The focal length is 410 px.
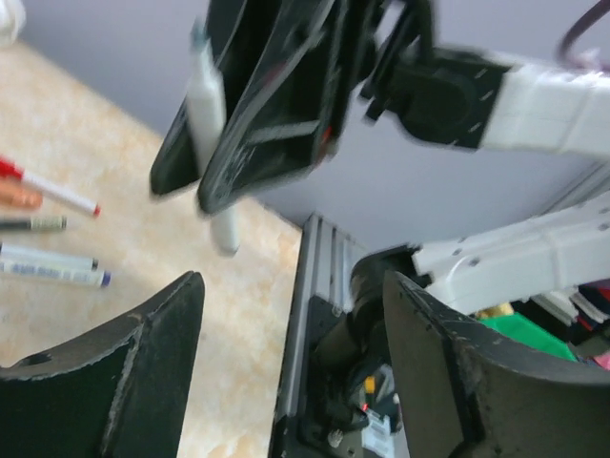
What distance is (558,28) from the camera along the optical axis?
540 millimetres

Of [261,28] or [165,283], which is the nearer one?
[261,28]

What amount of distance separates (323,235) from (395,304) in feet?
1.747

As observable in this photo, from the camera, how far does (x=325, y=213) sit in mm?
712

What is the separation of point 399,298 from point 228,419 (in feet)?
0.841

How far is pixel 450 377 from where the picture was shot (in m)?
0.090

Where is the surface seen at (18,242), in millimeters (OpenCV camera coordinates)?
(-231, 11, 322)

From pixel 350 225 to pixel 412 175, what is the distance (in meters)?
0.135

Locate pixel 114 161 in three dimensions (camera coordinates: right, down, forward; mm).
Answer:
(-223, -78, 473)

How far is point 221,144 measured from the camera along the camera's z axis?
0.149 meters

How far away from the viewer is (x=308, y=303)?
1.660 ft

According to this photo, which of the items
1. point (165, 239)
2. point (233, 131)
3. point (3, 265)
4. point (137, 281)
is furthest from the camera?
point (165, 239)

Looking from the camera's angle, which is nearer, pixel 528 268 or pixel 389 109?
pixel 389 109

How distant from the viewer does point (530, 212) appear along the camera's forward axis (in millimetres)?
687

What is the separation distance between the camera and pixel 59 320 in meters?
0.300

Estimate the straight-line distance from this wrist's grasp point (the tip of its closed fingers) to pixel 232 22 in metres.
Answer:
0.110

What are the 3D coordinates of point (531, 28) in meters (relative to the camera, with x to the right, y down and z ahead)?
(0.296, -0.263, 0.543)

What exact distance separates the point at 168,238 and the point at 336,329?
202 mm

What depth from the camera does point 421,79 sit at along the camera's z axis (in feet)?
0.846

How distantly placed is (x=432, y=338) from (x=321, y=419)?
315mm

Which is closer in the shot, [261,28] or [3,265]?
[261,28]

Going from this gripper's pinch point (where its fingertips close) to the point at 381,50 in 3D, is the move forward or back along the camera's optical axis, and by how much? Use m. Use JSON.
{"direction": "forward", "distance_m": 0.115}

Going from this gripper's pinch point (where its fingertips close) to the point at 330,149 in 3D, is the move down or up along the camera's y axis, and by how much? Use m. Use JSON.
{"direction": "up", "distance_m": 0.060}

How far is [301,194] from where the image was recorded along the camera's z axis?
0.695 meters

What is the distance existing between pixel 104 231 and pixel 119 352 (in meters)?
0.344

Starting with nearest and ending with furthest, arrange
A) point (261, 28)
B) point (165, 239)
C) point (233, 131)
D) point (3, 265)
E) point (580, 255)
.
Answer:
point (233, 131), point (261, 28), point (3, 265), point (580, 255), point (165, 239)

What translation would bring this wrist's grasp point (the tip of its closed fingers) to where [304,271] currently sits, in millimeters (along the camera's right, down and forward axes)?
(3, 38, 412)
